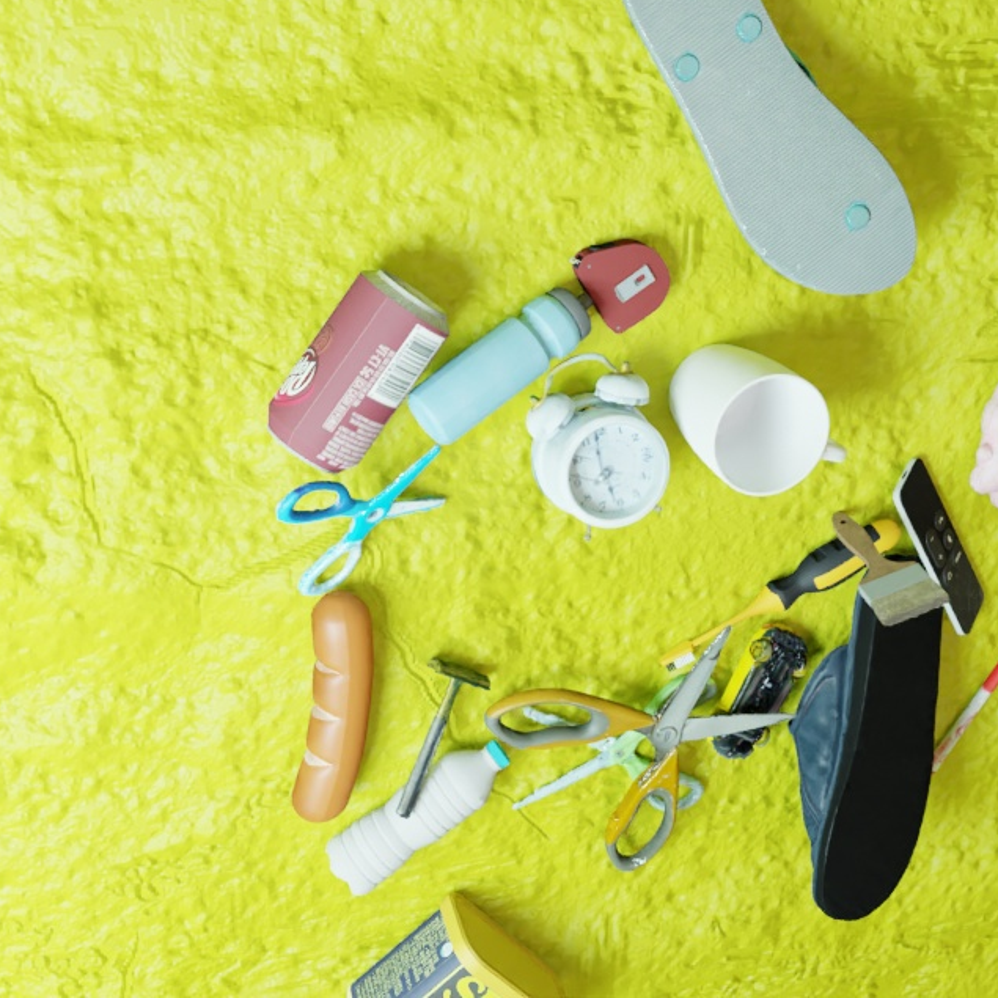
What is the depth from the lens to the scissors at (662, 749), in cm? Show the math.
Edge pixels: (615, 867), (784, 713)
Physical span across the line of sight: about 16.1 cm
Apparent span = sqrt((784 - 615)^2 + (867 - 713)^2) = 229 px
Focal length: about 1440 px
Depth = focal length * physical span / apparent span = 1440 * 16.1 / 229 = 101.2 cm
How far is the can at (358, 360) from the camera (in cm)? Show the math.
Edge pixels: (418, 292), (300, 458)
Physical span across the line of sight: about 11.9 cm
Apparent span = sqrt((418 - 300)^2 + (458 - 292)^2) = 204 px
Depth = focal length * physical span / apparent span = 1440 * 11.9 / 204 = 84.0 cm
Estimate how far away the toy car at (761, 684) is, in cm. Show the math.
Edge pixels: (791, 630), (724, 757)
Physical span across the line of sight: about 10.4 cm
Apparent span = sqrt((791 - 724)^2 + (757 - 630)^2) = 144 px
Depth = focal length * physical span / apparent span = 1440 * 10.4 / 144 = 104.0 cm
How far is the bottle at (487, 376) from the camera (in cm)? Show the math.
Edge pixels: (418, 424), (582, 298)
Physical span across the line of sight: about 12.6 cm
Apparent span = sqrt((582 - 418)^2 + (424 - 298)^2) = 207 px
Depth = focal length * physical span / apparent span = 1440 * 12.6 / 207 = 87.7 cm
